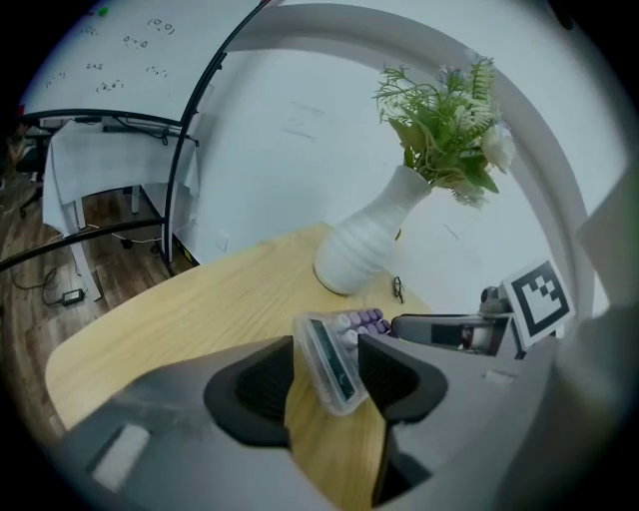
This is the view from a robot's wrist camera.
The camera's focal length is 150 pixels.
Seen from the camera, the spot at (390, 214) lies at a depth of 172 mm.
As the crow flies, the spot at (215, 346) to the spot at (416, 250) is 535 mm.
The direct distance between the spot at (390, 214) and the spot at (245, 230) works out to 601 mm.
